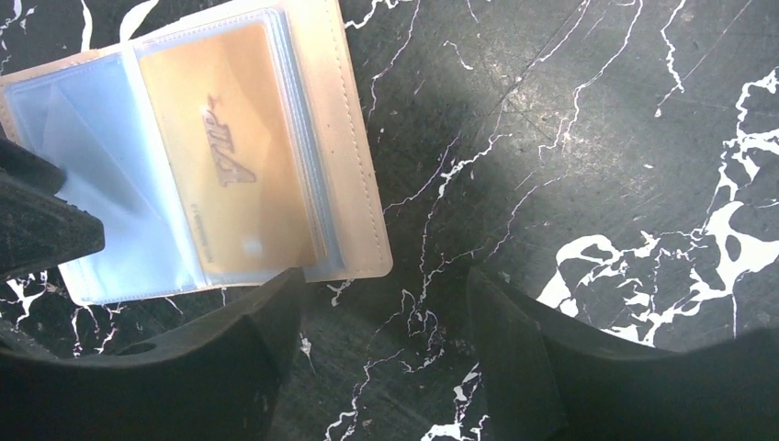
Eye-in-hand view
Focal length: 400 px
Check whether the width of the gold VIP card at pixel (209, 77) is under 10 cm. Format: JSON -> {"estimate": true}
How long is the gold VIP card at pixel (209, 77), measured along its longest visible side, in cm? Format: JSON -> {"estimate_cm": 9.1}
